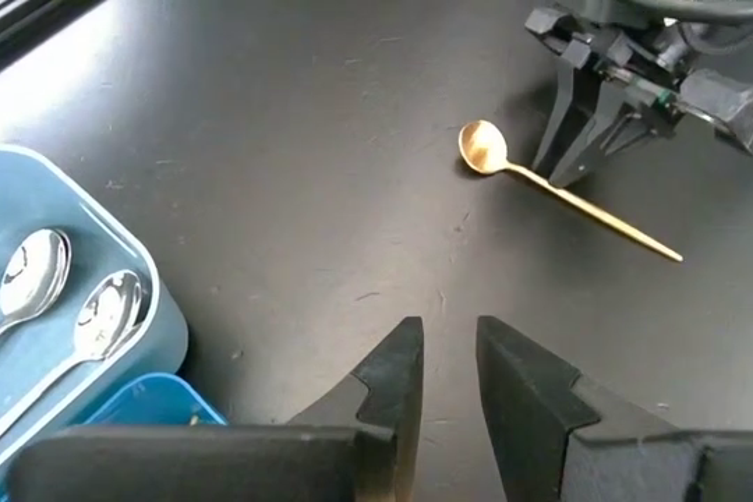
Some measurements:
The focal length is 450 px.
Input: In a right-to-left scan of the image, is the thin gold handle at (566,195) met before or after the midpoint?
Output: before
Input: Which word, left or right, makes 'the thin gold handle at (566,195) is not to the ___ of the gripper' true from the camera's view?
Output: left
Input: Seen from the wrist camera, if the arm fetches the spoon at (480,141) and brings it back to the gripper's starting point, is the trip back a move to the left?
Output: yes
